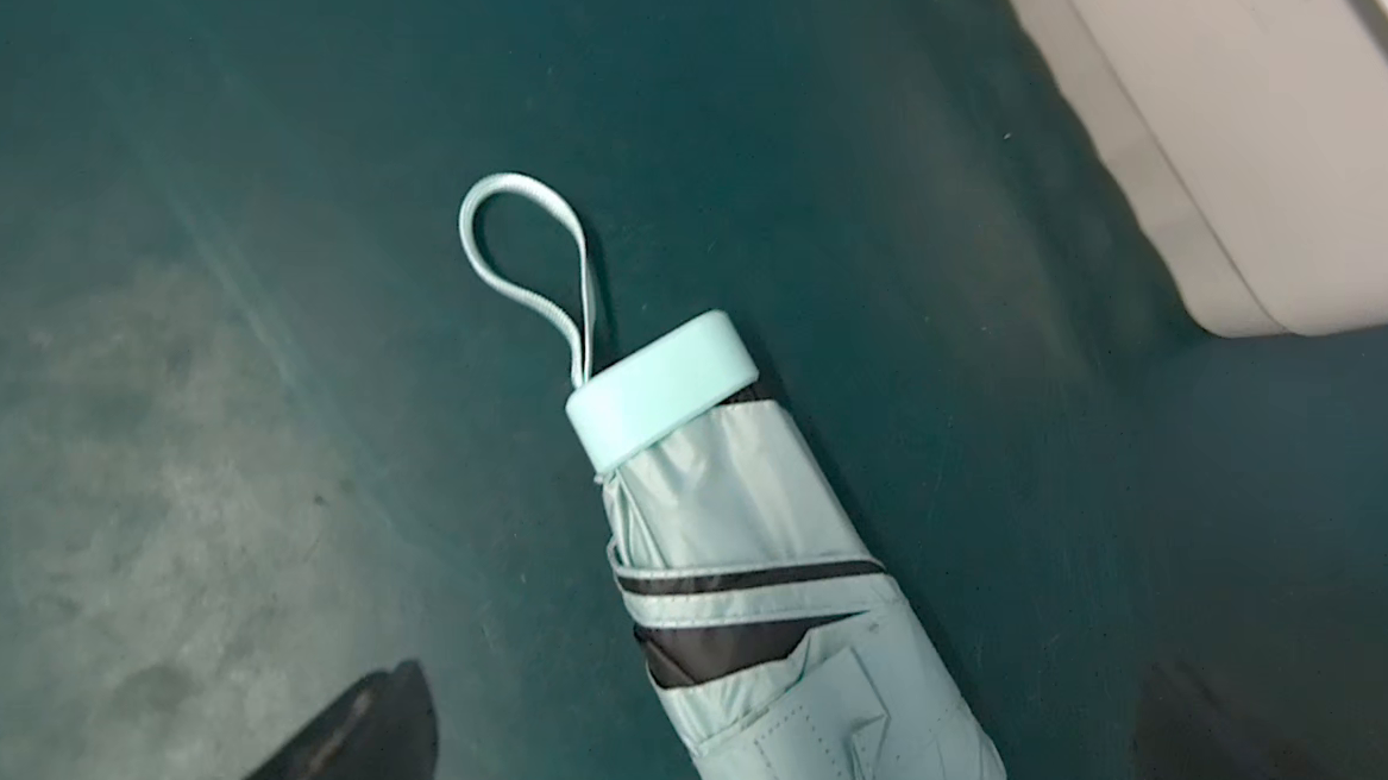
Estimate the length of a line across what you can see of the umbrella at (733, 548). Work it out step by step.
Real size ≈ 6.6 cm
Edges: (623, 603), (833, 499)
Size in the image = √((833 - 623)² + (603 - 499)²) = 234 px
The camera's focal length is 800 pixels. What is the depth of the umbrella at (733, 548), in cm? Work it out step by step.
Distance = focal length × real size / size in the image = 800 × 6.6 / 234 = 22.6 cm
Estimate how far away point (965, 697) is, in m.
0.253
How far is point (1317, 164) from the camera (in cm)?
23.6
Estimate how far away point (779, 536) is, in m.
0.234
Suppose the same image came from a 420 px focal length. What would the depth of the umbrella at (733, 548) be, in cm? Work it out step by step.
Distance = focal length × real size / size in the image = 420 × 6.6 / 234 = 11.8 cm
